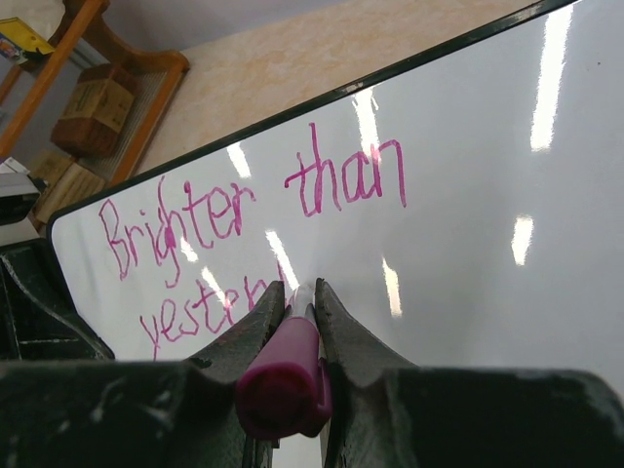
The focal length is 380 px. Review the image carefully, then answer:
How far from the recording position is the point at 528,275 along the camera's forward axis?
173 millimetres

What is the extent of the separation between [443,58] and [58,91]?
77.1 cm

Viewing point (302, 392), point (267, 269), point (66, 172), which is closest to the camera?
point (302, 392)

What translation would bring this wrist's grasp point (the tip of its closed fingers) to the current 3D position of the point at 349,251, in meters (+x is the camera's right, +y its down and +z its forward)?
(0.024, -0.013, 0.058)

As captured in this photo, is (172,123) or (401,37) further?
(172,123)

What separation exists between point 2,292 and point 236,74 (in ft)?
1.447

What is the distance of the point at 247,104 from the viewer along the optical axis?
54.9 centimetres

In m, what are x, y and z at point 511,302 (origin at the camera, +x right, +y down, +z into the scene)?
(0.094, 0.031, 0.178)

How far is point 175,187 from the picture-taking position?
0.249 meters

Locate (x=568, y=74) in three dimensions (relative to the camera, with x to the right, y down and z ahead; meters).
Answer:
(0.104, -0.066, 0.153)

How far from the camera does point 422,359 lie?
0.657ft

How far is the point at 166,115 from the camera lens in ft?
2.101

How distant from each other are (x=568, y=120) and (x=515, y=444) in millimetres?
168

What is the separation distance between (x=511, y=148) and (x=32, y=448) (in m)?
0.184

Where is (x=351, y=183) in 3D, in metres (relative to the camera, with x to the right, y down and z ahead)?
(0.021, -0.028, 0.200)

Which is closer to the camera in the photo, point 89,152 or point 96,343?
point 96,343

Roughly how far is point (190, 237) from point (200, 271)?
2.4 cm

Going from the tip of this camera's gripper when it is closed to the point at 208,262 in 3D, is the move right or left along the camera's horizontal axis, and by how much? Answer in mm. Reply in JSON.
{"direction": "left", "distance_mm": 64}

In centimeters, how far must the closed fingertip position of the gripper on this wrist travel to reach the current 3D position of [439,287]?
7.9

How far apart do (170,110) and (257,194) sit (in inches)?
19.83

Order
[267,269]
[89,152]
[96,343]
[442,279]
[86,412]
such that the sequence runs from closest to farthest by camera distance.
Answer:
[86,412] → [442,279] → [267,269] → [96,343] → [89,152]

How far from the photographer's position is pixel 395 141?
0.186 meters

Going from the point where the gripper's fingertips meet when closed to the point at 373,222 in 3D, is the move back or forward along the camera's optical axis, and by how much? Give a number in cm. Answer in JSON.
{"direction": "forward", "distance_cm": 5.0}

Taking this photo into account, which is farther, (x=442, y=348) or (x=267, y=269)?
(x=267, y=269)

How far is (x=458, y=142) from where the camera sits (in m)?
0.175

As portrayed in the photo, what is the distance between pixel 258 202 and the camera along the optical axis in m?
0.225

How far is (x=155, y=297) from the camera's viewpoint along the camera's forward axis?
27.7 cm
